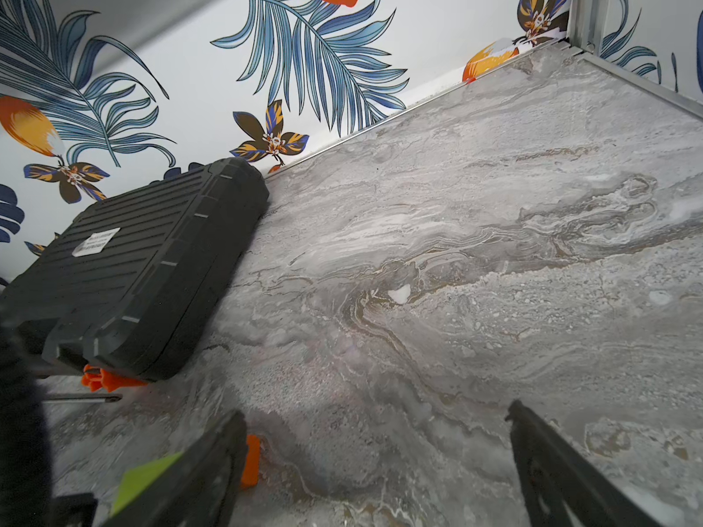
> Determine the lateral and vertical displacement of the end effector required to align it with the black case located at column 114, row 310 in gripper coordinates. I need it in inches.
left by 9.8, down by 3.0
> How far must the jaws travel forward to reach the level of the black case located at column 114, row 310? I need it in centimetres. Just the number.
15.9
